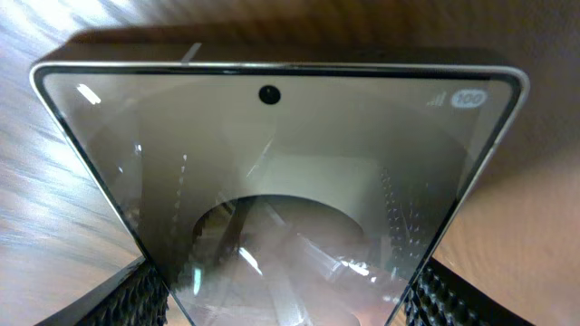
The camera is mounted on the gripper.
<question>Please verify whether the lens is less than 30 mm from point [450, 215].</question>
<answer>No.</answer>
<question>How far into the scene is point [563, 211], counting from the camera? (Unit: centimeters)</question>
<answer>10.7 cm.</answer>
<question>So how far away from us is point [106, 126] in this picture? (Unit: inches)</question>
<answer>2.0 in.</answer>
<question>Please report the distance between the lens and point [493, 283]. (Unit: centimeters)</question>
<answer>14.6 cm.</answer>
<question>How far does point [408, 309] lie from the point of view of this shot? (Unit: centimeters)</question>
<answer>7.7 cm.</answer>
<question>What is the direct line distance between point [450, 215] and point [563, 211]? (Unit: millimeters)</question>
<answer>79 mm.</answer>
